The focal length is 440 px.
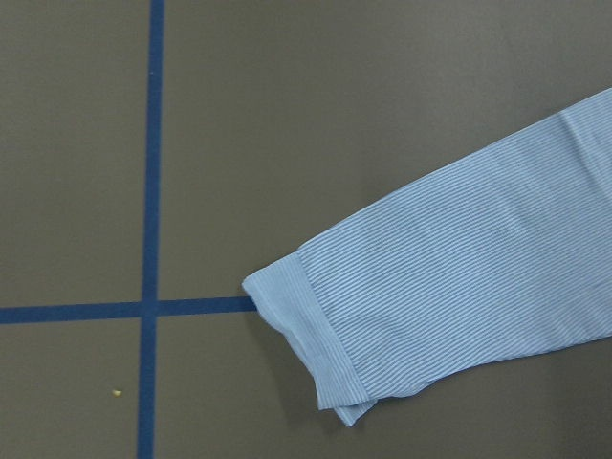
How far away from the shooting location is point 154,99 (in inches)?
12.21

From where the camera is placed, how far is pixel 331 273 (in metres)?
0.305

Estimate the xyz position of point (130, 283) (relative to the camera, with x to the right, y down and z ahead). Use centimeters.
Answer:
(-11.4, 3.3, 28.8)

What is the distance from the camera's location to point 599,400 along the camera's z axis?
324mm

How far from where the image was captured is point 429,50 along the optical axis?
350 mm

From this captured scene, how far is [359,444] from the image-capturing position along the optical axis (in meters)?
0.293

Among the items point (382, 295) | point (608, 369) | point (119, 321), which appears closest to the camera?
point (119, 321)

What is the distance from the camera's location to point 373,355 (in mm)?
297

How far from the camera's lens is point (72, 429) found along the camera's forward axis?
0.882 feet

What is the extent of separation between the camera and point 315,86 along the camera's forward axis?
12.99 inches

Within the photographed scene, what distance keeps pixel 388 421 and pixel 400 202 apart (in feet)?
0.497

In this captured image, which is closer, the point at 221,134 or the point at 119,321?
the point at 119,321

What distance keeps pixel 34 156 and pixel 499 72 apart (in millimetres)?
349

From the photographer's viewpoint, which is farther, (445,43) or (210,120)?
(445,43)

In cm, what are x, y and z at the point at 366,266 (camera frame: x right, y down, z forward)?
(4.2, 2.4, 31.0)

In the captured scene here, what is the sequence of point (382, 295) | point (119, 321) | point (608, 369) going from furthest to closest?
1. point (608, 369)
2. point (382, 295)
3. point (119, 321)

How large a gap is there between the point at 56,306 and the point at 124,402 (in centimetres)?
7.4

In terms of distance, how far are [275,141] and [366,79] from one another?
0.283ft

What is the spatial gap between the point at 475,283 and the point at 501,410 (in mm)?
90

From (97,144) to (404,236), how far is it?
221 millimetres

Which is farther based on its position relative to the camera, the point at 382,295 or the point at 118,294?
the point at 382,295

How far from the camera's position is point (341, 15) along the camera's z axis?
1.127 ft

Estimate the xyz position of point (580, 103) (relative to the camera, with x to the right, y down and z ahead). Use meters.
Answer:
(0.223, -0.104, 0.360)
